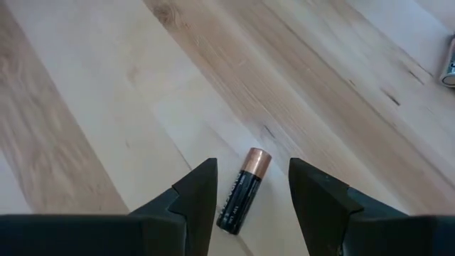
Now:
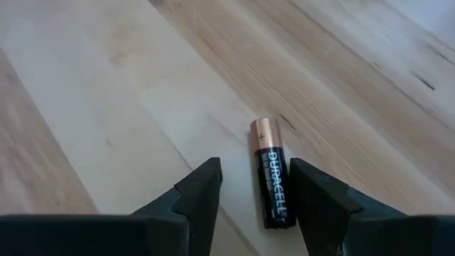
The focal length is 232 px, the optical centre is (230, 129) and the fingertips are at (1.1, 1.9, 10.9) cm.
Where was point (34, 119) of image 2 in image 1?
[72, 125]
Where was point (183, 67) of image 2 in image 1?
[187, 84]
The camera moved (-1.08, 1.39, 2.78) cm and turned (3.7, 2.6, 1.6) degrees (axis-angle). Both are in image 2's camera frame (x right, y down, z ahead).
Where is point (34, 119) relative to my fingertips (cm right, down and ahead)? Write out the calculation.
Same point in image 1: (72, 125)
Lens distortion: small
Corrected for the turn = (72, 125) rotated by (-3.7, -2.6, -1.6) degrees = (56, 145)
Shift in y = 145 - 119 = 26 px
Pixels from centre = 145 - 129 = 16 px
Depth = (focal length * move down - pixels from centre * move ahead) / shift = (232 * 1.39 - 16 * 2.78) / 26 = (322.48 - 44.48) / 26 = 278 / 26 = 10.7 cm
Right of the camera: about -9.2 cm
Down from the camera: about -0.5 cm
From the fingertips = (right, down, depth) - fingertips = (-9.2, -0.5, 10.7) - (1.1, 1.9, 10.9) = (-10.3, -2.4, -0.2) cm
Between the fingers? no
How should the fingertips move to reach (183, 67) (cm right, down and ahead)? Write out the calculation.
Same point in image 1: (187, 84)
Lens distortion: small
Corrected for the turn = (187, 84) rotated by (-3.7, -2.6, -1.6) degrees = (175, 100)
Shift in y = 100 - 67 = 33 px
Pixels from centre = 100 - 129 = -29 px
Depth = (focal length * move down - pixels from centre * move ahead) / shift = (232 * 1.39 - (-29) * 2.78) / 33 = (322.48 - (-80.62)) / 33 = 403.1 / 33 = 12.2 cm
Right of the camera = (x - centre x) * depth / focal length = (183 - 230) * 12.2 / 232 = -2.5 cm
Down from the camera = (y - centre y) * depth / focal length = (67 - 129) * 12.2 / 232 = -3.3 cm
From the fingertips = (right, down, depth) - fingertips = (-2.5, -3.3, 12.2) - (1.1, 1.9, 10.9) = (-3.6, -5.2, 1.3) cm
Between the fingers? no
